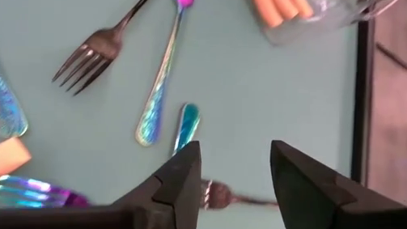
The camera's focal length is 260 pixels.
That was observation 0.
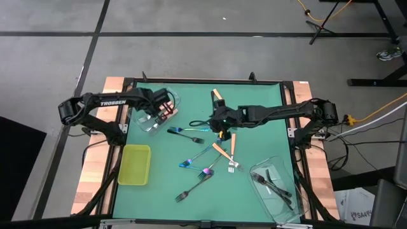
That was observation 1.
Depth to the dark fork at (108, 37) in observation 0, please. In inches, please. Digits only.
8.6
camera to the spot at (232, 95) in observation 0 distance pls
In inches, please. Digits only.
10.9
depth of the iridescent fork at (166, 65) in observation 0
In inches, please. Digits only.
9.6
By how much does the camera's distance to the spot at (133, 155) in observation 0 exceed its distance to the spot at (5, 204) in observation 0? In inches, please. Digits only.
1.8
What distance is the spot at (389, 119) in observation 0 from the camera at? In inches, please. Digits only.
81.9
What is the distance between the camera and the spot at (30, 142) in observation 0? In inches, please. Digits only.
7.3
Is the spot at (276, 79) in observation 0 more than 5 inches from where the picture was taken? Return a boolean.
true
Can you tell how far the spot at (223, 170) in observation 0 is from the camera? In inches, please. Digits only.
10.1
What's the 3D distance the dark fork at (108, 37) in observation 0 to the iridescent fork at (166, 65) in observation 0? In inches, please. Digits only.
2.1
